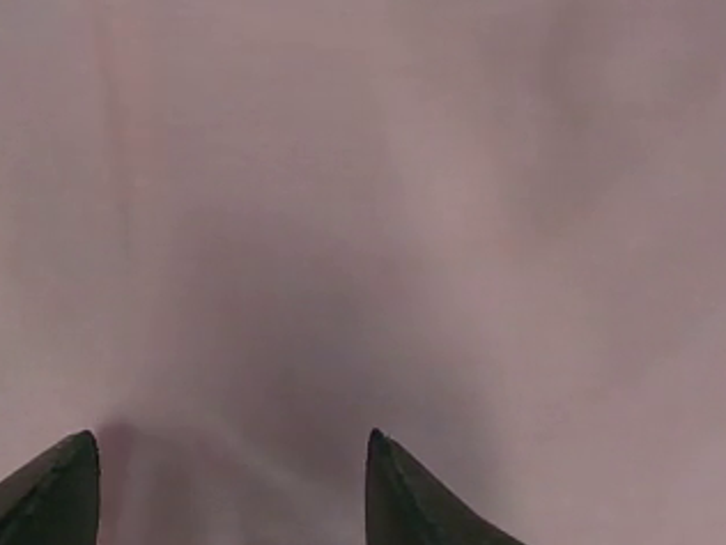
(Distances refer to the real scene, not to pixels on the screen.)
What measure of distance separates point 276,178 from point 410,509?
6.8 centimetres

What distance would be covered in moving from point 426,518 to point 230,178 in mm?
73

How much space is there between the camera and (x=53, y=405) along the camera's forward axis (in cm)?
15.8

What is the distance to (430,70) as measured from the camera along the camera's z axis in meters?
0.152

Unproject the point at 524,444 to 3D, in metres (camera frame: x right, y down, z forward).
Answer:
(0.028, 0.031, 0.162)

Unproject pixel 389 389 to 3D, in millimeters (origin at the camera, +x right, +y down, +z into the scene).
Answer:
(4, 21, 160)

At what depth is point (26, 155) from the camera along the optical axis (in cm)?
15.2

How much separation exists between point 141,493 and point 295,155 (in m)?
0.067

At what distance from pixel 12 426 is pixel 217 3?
0.271 feet

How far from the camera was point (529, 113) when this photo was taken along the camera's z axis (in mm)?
154

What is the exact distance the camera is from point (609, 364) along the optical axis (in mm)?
160

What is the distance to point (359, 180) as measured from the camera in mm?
154

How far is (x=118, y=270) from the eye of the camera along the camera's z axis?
15.5 cm

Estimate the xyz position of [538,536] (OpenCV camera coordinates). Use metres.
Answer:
(0.032, 0.048, 0.164)

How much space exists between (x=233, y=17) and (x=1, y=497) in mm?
85

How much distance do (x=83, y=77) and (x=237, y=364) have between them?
5.5cm

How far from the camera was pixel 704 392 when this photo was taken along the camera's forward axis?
0.161m

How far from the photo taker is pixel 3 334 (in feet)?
0.511
